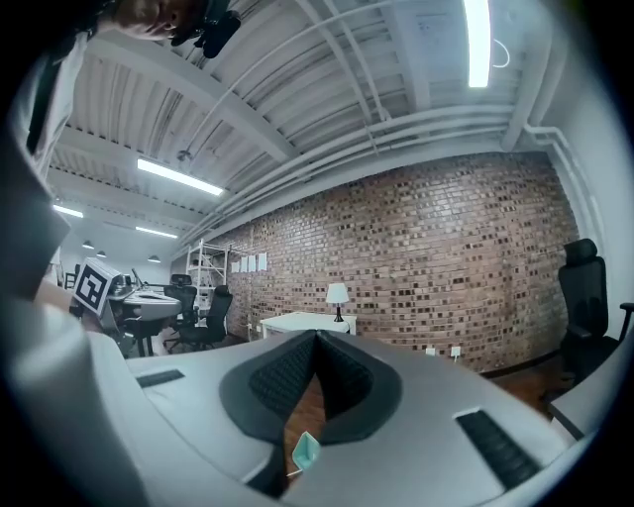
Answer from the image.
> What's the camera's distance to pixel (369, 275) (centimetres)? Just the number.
149.5
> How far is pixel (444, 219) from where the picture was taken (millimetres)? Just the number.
1180
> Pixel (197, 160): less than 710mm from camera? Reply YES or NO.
NO
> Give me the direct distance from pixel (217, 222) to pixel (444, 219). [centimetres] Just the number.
404.4
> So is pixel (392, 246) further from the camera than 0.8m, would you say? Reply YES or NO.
YES
